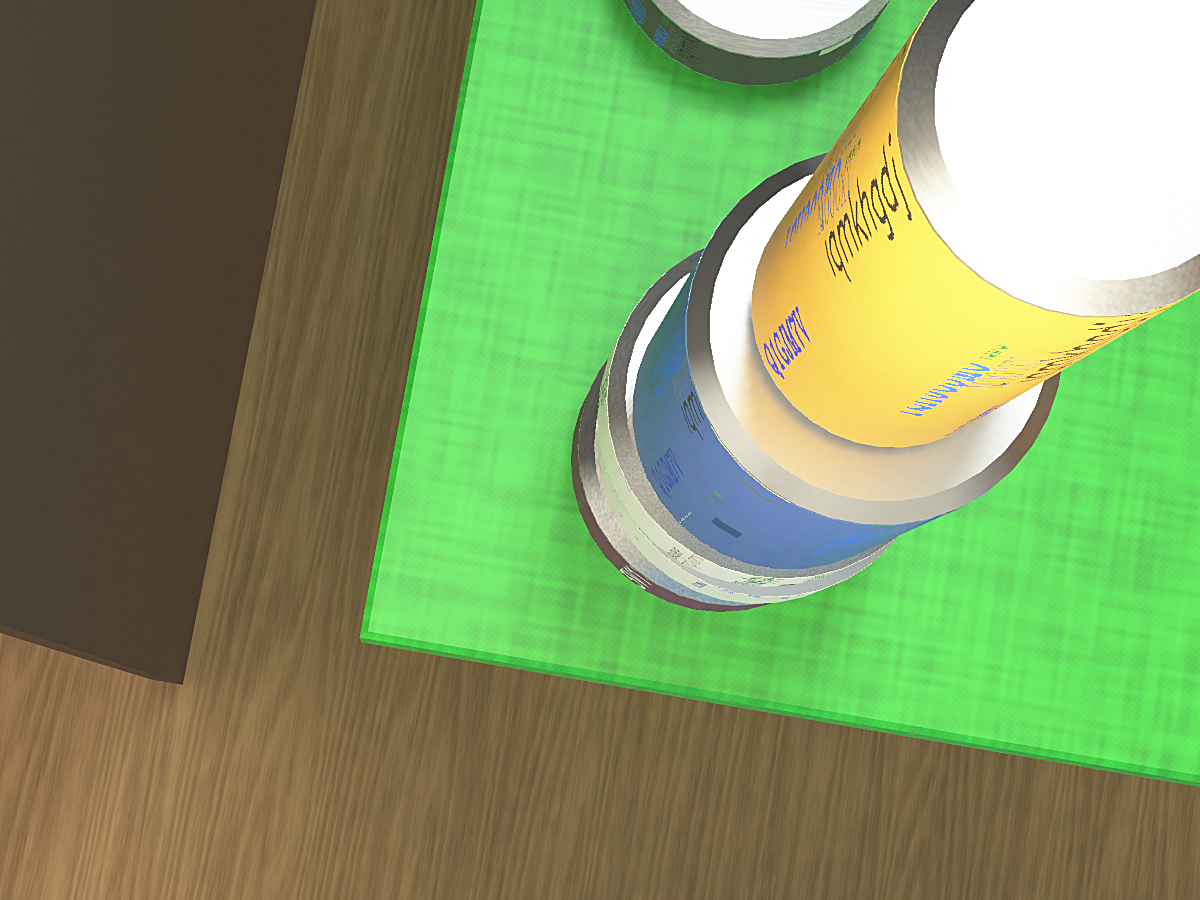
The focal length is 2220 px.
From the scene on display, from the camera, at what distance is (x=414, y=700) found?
135.9cm

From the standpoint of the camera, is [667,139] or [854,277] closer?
[854,277]

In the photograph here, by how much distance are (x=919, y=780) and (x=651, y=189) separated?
80.6 cm

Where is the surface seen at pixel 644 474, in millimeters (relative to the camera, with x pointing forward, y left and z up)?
(529, -11, -6)

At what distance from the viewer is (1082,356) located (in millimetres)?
334

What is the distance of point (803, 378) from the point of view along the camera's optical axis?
398mm

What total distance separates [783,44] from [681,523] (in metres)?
0.17

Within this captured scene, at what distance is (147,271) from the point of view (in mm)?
918

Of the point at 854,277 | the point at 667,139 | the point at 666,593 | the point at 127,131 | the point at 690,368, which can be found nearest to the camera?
the point at 854,277

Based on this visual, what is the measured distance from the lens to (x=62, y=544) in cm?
83.1

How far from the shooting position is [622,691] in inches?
53.99

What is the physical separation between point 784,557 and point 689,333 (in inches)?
3.52

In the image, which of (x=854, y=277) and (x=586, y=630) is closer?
(x=854, y=277)

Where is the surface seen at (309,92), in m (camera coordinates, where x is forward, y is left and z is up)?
(1.406, 0.184, 0.226)

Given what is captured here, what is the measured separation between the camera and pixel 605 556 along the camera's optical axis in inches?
24.62

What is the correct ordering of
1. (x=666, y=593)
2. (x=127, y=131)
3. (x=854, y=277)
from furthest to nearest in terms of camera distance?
(x=127, y=131)
(x=666, y=593)
(x=854, y=277)

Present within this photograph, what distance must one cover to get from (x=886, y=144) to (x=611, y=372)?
9.35 inches

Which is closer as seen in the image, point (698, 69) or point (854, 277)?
point (854, 277)

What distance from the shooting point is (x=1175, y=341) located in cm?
65.5

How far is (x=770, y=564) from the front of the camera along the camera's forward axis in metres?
0.52

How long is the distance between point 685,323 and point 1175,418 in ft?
0.89

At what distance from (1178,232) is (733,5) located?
1.129 ft

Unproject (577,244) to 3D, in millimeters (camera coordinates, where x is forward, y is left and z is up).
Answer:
(643, 7, 59)
